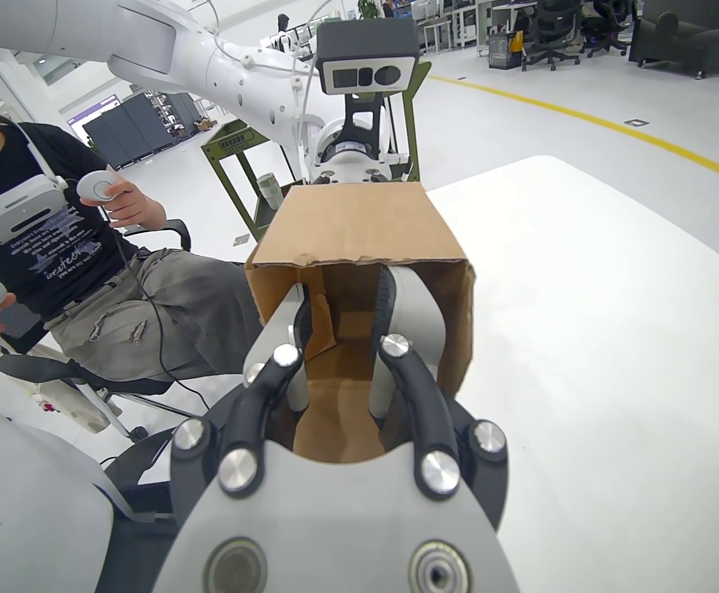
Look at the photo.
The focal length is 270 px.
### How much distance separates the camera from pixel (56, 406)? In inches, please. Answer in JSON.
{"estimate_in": 28.5}

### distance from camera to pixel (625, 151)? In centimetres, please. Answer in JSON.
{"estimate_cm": 146.5}

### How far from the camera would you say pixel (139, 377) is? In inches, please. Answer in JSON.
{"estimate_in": 24.2}

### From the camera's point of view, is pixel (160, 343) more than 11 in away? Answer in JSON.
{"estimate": true}

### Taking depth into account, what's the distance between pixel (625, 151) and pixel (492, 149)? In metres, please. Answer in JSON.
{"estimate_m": 0.806}

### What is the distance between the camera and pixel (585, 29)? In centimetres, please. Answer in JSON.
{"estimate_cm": 281.3}

